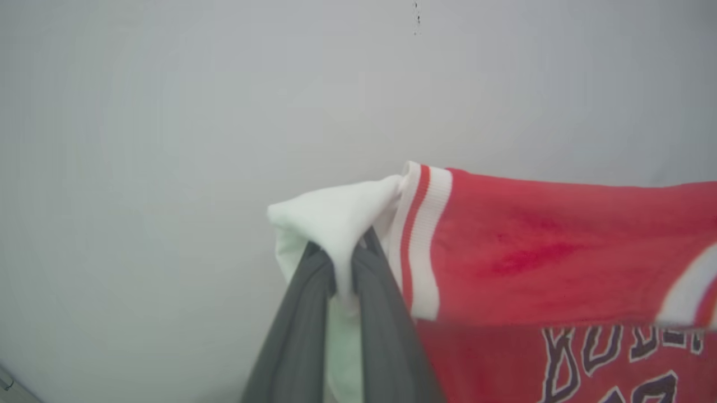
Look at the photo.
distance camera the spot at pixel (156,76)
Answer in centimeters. approximately 28.1 centimeters
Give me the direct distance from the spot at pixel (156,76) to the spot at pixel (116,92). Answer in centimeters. approximately 4.2 centimeters
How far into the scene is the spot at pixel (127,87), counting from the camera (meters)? approximately 0.276 meters
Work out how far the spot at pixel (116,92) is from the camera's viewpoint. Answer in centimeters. approximately 27.4 centimeters
